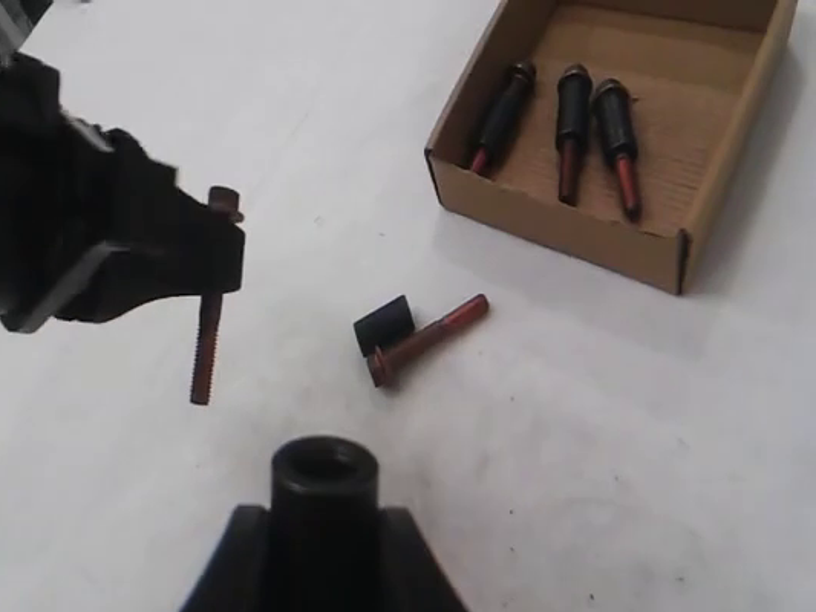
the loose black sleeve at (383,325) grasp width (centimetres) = 1.9
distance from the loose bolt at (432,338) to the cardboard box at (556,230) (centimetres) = 7.8
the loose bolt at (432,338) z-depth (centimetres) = 36.9
